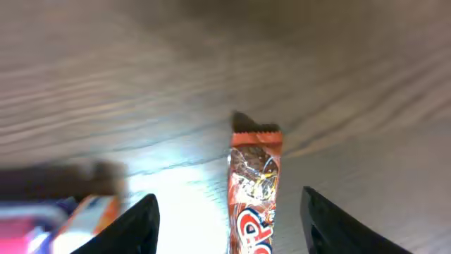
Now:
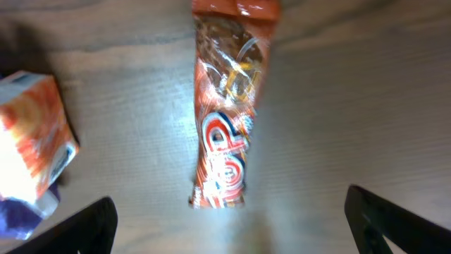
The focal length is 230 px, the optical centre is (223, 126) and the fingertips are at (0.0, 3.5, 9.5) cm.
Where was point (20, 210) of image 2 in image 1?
out of view
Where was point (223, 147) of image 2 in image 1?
[255, 238]
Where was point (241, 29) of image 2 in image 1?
[263, 152]
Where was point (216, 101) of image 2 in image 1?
[247, 201]
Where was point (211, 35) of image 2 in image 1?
[244, 158]
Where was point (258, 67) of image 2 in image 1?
[276, 174]
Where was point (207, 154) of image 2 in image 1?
[242, 244]
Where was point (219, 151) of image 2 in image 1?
[252, 241]
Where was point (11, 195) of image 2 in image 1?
out of view
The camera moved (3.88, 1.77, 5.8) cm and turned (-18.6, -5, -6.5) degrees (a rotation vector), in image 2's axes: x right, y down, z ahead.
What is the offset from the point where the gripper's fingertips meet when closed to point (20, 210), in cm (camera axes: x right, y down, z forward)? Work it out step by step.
In image 1: out of view, so can't triangulate
Depth: about 17.7 cm
Right of the camera: about -15.8 cm
Down from the camera: about 6.6 cm
From the fingertips = (right, down, depth) - fingertips = (-15.8, 6.6, 17.7) - (0.0, 3.5, 9.5) = (-15.8, 3.1, 8.2) cm
Between the fingers? no
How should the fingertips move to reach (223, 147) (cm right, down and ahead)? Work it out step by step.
In image 1: (255, 238)
Lens distortion: small
With the camera's turn undone = (255, 238) rotated by (18.6, 5, 6.5) degrees = (264, 160)
Disparity in x = 264 - 223 = 41 px
Pixels from centre = 264 - 223 = 41 px
Depth = (focal length * move right - pixels from centre * move ahead) / disparity = (230 * 3.88 - 41 * 5.8) / 41 = (892.4 - 237.8) / 41 = 654.6 / 41 = 16.0 cm
Right of the camera = (x - centre x) * depth / focal length = (223 - 223) * 16.0 / 230 = 0.0 cm
Down from the camera = (y - centre y) * depth / focal length = (147 - 126) * 16.0 / 230 = 1.5 cm
From the fingertips = (right, down, depth) - fingertips = (0.0, 1.5, 16.0) - (0.0, 3.5, 9.5) = (0.0, -2.0, 6.5) cm
Between the fingers? no
